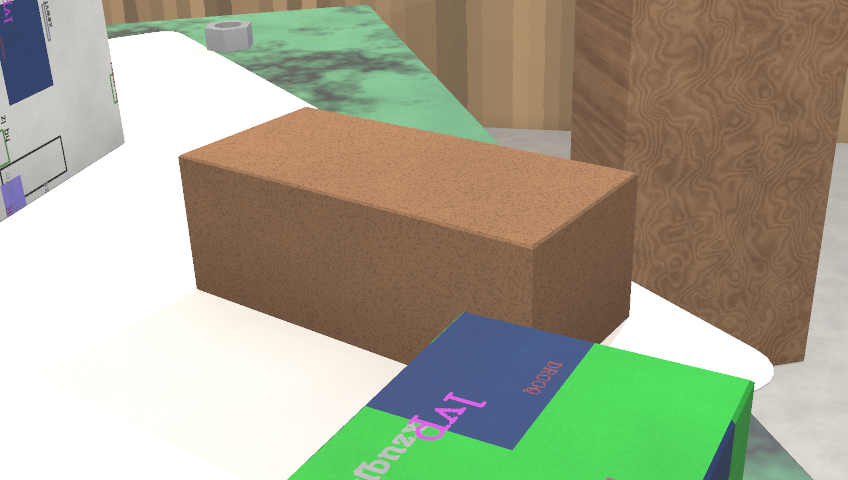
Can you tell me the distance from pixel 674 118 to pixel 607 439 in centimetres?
150.9

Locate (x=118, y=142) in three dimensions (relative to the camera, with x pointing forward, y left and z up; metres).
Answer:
(0.559, 0.171, 0.055)

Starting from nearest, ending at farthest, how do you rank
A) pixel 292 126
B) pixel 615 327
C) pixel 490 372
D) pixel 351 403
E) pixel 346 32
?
pixel 490 372 < pixel 351 403 < pixel 615 327 < pixel 292 126 < pixel 346 32

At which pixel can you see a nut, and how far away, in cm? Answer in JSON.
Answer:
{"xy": [229, 36], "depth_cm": 75.0}

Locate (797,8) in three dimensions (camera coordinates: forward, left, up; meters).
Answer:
(1.588, -0.593, 0.368)

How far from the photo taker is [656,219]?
168.7 centimetres

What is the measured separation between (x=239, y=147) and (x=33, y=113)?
6.32 inches

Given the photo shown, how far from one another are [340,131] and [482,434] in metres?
0.235

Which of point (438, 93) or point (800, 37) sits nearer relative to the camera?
point (438, 93)

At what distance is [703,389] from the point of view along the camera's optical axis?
18.7cm

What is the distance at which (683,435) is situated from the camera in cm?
17.4

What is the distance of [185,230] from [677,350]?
22.7 cm

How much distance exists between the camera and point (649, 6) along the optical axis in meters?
1.529

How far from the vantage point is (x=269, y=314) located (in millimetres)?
376

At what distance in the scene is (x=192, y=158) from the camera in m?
0.371

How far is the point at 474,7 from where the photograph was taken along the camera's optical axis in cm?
306.9

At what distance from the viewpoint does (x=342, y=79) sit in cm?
67.7

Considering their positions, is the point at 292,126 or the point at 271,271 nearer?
the point at 271,271
